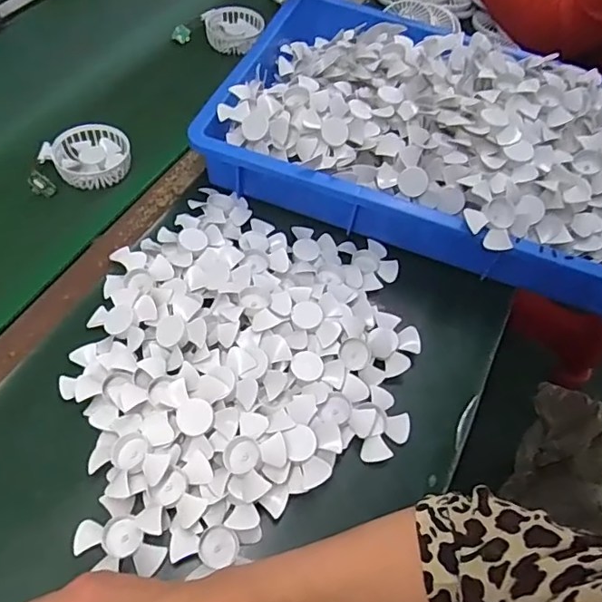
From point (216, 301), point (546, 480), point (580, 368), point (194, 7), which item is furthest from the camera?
point (580, 368)

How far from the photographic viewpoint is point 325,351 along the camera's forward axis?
0.52 metres

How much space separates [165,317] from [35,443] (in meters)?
0.16

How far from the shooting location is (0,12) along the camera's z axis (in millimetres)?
791

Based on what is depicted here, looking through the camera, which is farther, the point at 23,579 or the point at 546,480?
the point at 546,480

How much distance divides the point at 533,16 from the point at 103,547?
916mm

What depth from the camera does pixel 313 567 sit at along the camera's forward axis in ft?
1.18

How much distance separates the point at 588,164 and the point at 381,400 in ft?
1.18

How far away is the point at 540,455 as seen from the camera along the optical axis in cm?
99.4

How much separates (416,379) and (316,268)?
0.16 metres

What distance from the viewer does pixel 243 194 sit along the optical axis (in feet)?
2.11

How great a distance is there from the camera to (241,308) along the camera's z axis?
1.664ft

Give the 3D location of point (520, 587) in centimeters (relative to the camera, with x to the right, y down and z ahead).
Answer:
(13.1, 17.1, 32.0)

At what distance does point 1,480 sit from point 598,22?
0.94 m

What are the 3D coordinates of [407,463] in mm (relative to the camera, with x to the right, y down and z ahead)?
(96, 148, 486)

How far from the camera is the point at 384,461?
47.8 centimetres

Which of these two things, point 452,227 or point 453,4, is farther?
point 453,4

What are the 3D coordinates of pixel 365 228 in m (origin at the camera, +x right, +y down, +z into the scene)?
(0.076, -0.085, 0.631)

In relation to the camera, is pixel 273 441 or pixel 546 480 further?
pixel 546 480

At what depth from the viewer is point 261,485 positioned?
1.408ft

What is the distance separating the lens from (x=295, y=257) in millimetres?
596

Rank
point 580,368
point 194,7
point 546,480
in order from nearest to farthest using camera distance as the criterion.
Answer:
point 194,7, point 546,480, point 580,368

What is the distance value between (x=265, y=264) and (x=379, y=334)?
0.14 metres
